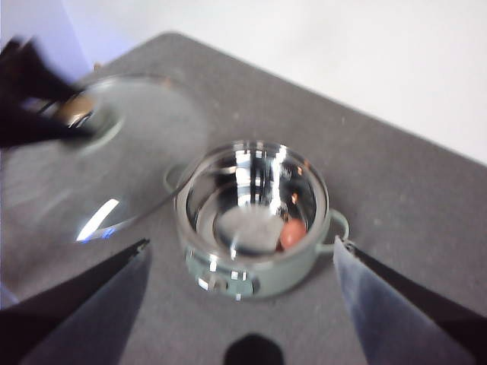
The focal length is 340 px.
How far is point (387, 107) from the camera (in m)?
0.815
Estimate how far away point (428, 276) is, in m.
0.592
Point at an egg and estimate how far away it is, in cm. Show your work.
Position in the image: (292, 232)
Edge pixels: (280, 244), (302, 221)
Apparent size = sqrt((302 - 280)**2 + (244 - 221)**2) = 32 px
Real size ~ 5.2 cm
Depth = focal length * real size / apparent size = 340 * 5.2 / 32 = 55.2 cm
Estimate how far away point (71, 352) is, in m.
0.078
